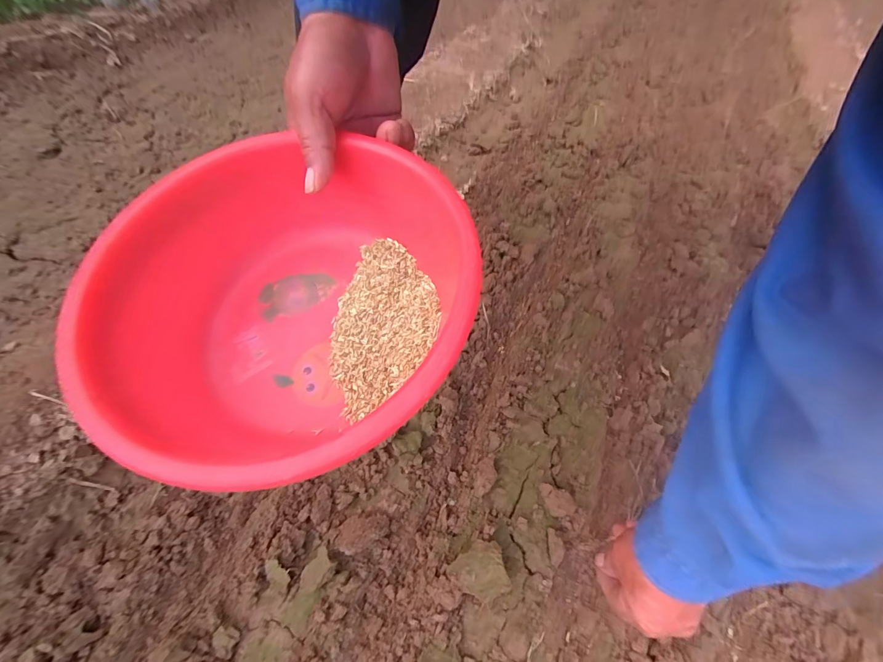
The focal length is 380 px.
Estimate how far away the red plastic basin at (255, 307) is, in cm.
27.3
